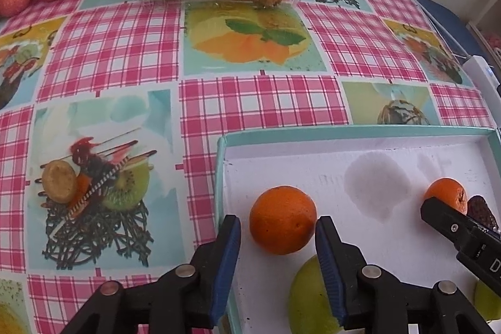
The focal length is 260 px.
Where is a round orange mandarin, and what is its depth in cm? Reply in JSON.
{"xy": [283, 219], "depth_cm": 11.7}
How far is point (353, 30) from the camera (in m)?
0.244
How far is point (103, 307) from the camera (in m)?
0.052
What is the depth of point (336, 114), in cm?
19.1
